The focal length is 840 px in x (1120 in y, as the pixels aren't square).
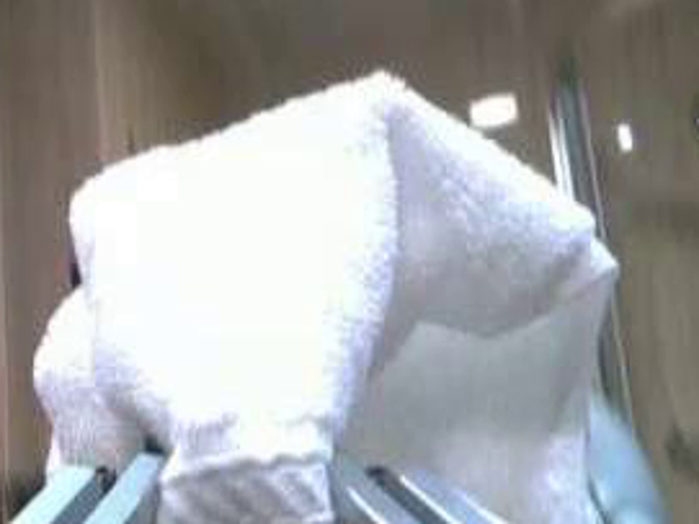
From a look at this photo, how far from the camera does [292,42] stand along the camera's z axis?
2743 mm

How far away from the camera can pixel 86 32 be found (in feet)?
6.102

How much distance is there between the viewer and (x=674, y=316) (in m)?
2.556

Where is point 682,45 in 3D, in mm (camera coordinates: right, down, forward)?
(962, -488, 2628)

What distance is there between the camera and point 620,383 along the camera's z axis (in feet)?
8.256

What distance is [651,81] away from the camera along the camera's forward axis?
2635 millimetres

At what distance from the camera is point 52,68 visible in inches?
73.57

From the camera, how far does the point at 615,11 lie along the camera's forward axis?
2.060 meters

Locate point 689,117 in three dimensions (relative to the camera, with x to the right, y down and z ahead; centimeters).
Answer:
(96.9, -32.4, 260.4)

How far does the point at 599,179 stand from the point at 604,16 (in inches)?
22.30

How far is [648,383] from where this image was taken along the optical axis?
100.27 inches

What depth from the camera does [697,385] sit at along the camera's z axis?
2.522 metres

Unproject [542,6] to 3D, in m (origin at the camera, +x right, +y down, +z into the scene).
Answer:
(0.592, -0.603, 2.695)
